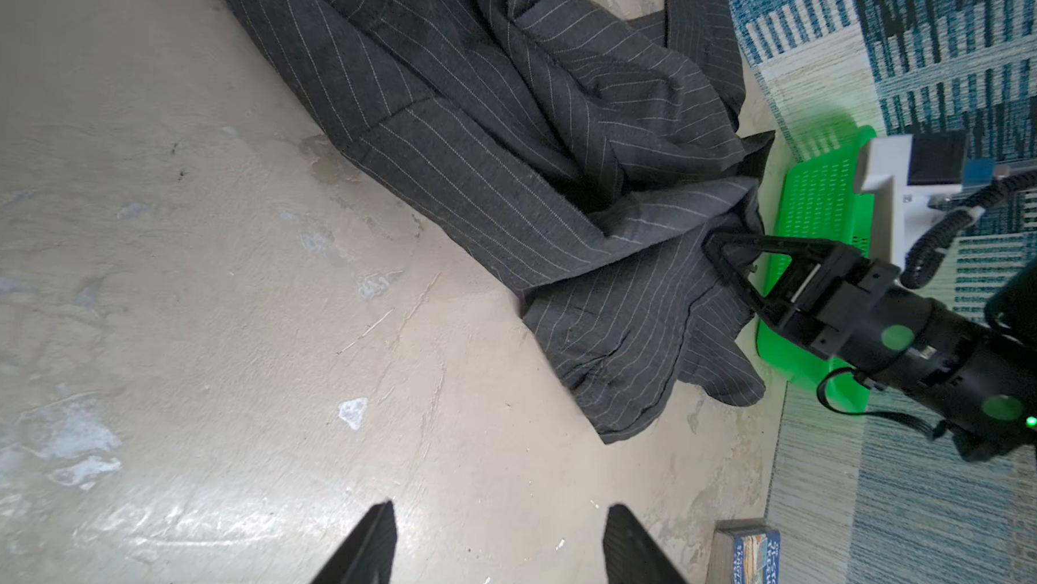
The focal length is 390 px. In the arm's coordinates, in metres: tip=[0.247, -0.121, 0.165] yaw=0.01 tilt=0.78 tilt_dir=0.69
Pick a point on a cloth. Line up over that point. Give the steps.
Cloth: at (541, 119)
Where the gripper would land: (324, 402)
Offset right in the image ~ 0.142 m
Offset up in the image ~ 0.176 m
Image right, in the arm's axes = (cos(yaw), sin(yaw)) = (cos(0.01), sin(0.01)) = (1.000, 0.010)
Image up, in the arm's axes = (-sin(yaw), cos(yaw)) = (-0.010, 1.000)
Move = offset right * image right + offset up * image up = 0.142 * (1.000, 0.010) + 0.176 * (-0.010, 1.000) = (0.140, 0.177) m
Target = tip + move = (0.247, -0.121) + (0.140, 0.177) = (0.387, 0.056) m
Length of the move = sqrt(0.140**2 + 0.177**2) = 0.226 m
Lined up to begin with (within 0.02 m)? 0.226 >= 0.02, so no
